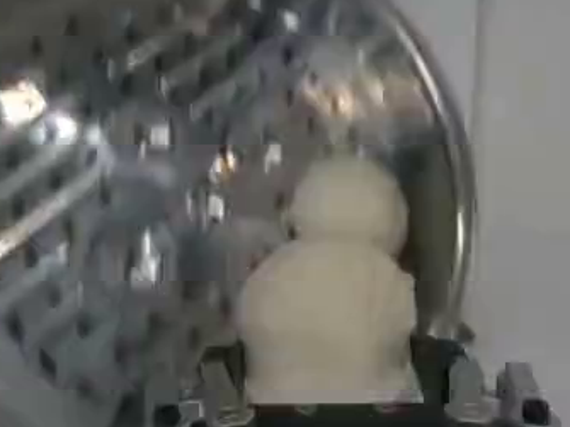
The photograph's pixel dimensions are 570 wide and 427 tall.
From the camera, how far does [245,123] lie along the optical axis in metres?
0.354

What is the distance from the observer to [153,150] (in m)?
0.332

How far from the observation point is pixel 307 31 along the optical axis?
361 mm

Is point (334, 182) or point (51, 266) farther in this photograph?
point (334, 182)

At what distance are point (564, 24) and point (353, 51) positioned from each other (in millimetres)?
465

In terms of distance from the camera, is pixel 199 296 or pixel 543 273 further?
pixel 543 273

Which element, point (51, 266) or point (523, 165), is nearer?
point (51, 266)

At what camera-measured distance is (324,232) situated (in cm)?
32.3

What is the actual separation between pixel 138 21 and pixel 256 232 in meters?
0.149

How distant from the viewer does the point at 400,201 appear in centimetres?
33.4

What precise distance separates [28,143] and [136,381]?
0.143 meters

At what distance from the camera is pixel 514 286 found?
57.2cm

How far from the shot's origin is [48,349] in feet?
0.947

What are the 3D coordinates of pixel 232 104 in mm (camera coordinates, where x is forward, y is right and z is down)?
(355, -33, -69)

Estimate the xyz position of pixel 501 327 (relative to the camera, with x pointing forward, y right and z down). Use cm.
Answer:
(55.6, 22.1, 11.6)

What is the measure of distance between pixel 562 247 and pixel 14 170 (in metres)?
0.545

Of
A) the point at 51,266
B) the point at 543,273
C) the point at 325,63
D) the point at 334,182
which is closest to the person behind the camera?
the point at 51,266

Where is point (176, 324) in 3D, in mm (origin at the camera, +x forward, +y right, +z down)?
(315, -61, 62)

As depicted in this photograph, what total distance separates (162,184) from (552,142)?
1.610 feet

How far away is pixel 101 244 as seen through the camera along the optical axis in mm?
310

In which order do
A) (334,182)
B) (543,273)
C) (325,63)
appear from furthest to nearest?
(543,273), (325,63), (334,182)

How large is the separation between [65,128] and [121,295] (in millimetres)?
99

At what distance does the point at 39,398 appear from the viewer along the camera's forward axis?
279mm
